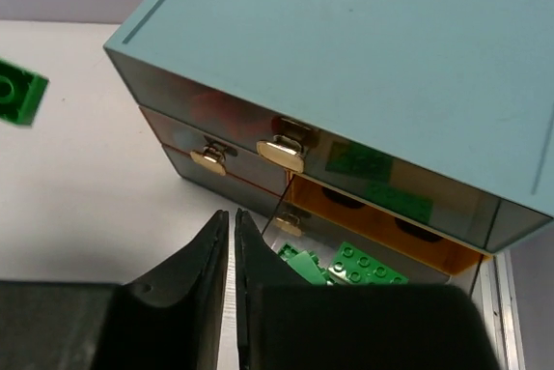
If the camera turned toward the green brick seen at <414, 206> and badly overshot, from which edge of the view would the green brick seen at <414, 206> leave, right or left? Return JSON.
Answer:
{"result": "left"}
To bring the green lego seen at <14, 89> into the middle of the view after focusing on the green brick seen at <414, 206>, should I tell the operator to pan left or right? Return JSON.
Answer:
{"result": "left"}
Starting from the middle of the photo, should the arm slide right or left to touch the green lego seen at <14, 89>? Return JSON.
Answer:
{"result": "left"}
